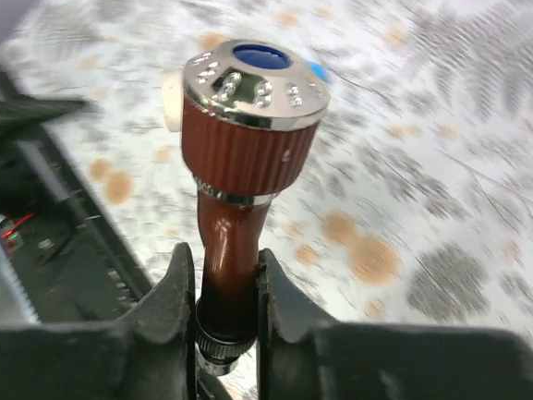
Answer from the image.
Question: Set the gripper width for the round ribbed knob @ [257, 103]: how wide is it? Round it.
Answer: That'd be about 3 centimetres.

